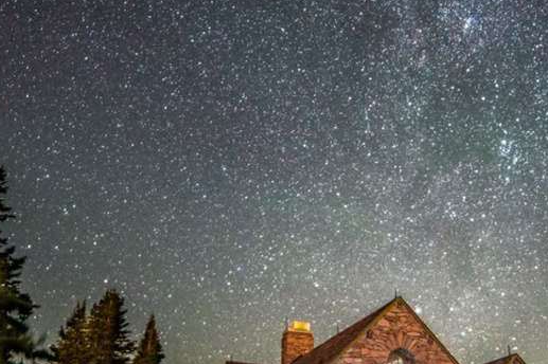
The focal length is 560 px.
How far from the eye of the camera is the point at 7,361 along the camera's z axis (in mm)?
15628

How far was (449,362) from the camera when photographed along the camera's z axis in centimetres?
2116

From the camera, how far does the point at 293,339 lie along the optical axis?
3411 cm

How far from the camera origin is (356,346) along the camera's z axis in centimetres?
2036

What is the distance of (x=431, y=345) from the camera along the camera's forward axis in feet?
70.1
